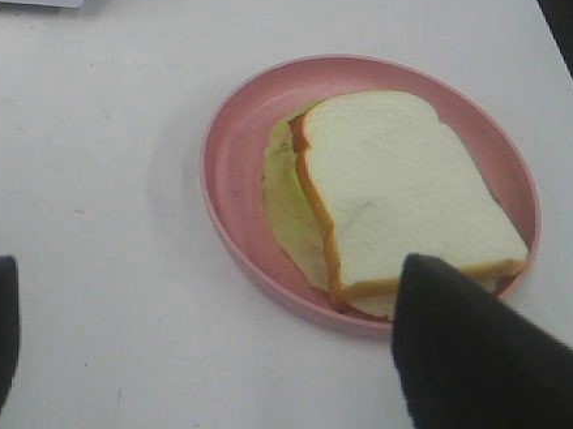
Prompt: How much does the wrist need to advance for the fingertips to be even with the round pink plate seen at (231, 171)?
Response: I'd say 29.2 cm.

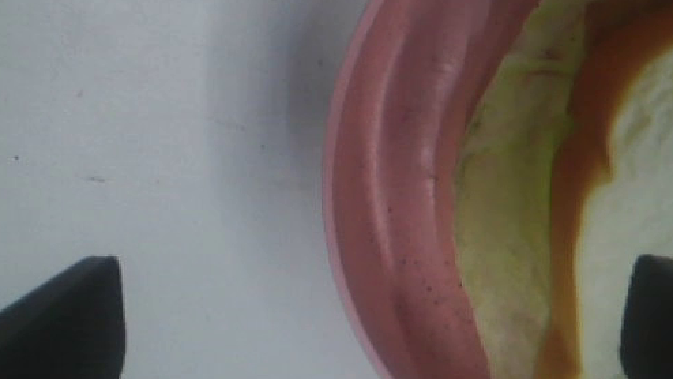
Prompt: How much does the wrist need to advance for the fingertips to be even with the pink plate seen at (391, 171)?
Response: I'd say 9.0 cm.

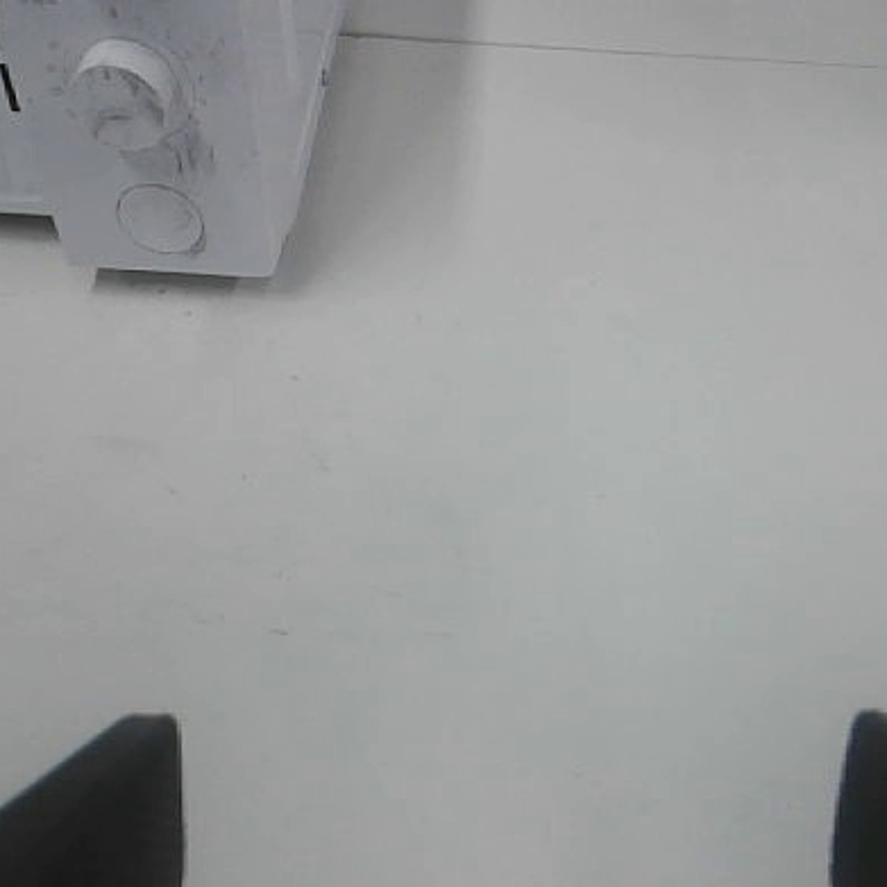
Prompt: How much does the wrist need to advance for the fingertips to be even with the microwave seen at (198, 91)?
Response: I'd say 36.7 cm.

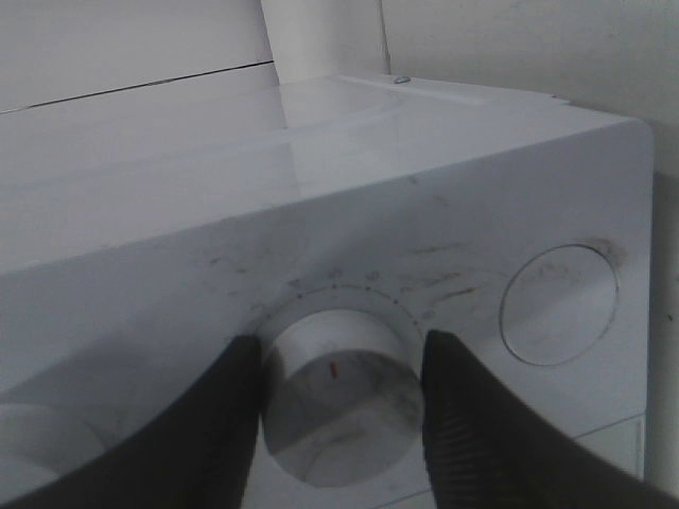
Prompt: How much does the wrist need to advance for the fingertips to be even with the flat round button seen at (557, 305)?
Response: I'd say 2.7 cm.

